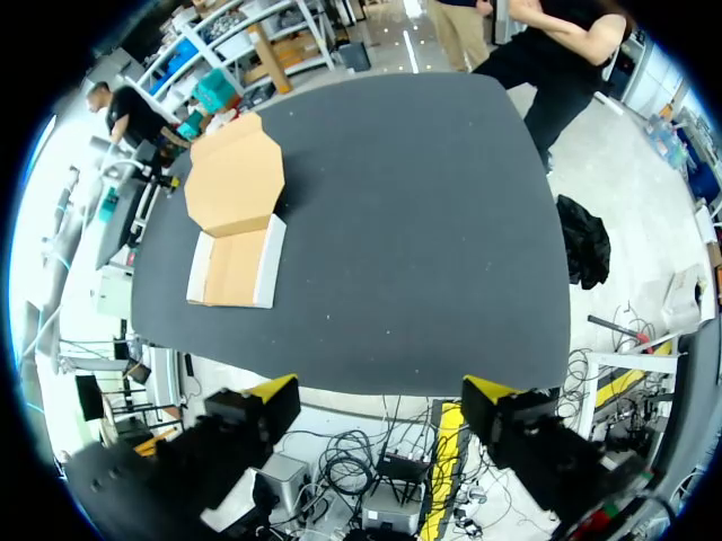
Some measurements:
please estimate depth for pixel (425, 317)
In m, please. ~0.294 m
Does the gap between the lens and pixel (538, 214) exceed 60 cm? no
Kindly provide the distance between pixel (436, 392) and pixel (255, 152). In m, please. ~0.432 m
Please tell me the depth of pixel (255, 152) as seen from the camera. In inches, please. ~11.3 in
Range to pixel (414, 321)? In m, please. ~0.296 m
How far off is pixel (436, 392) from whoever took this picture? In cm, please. ~27.4 cm
